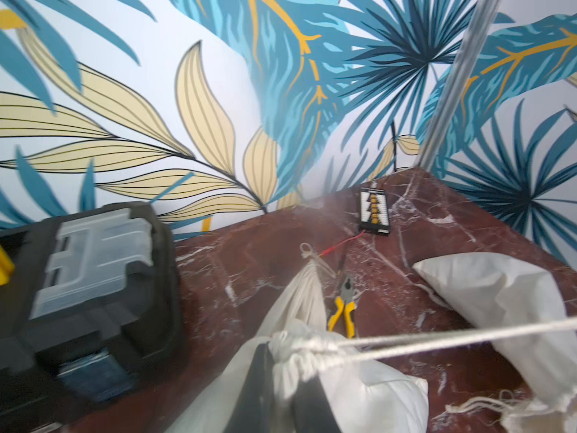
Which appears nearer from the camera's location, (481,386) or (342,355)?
(342,355)

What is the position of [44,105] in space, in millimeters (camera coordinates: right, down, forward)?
(-325, -138, 308)

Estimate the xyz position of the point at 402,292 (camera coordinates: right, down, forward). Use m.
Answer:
(0.212, 0.132, 0.462)

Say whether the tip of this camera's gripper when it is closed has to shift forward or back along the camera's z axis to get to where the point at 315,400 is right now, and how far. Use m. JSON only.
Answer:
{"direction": "back", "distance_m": 0.030}

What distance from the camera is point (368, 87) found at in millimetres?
552

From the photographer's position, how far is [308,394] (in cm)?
6.7

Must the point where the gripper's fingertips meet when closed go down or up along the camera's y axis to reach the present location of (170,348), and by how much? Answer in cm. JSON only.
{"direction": "down", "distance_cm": 9.4}

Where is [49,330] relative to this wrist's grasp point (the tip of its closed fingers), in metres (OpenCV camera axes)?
(-0.217, 0.048, 0.119)

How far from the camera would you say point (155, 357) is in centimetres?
26.8

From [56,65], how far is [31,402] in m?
0.36

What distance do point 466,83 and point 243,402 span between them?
0.83m

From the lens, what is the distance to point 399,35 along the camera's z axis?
0.51 meters

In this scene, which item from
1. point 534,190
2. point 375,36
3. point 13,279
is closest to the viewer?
point 13,279

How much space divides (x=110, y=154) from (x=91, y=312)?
25.4 cm

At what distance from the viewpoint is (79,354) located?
22.8 centimetres

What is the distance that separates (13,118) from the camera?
0.30 meters

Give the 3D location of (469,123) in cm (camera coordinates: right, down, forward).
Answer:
(47.8, -23.0, 66.0)

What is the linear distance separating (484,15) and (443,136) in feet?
0.87

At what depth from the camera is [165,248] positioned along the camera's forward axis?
358 millimetres

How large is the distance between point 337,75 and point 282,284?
1.333ft

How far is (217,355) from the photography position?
372 millimetres

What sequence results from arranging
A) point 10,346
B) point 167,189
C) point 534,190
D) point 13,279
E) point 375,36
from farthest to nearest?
point 534,190 → point 375,36 → point 167,189 → point 13,279 → point 10,346

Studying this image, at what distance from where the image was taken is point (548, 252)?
23.36 inches

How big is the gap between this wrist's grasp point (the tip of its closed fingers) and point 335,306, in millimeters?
355

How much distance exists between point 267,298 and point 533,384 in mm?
336

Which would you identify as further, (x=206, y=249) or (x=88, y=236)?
(x=206, y=249)

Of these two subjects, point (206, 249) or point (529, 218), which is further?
point (529, 218)
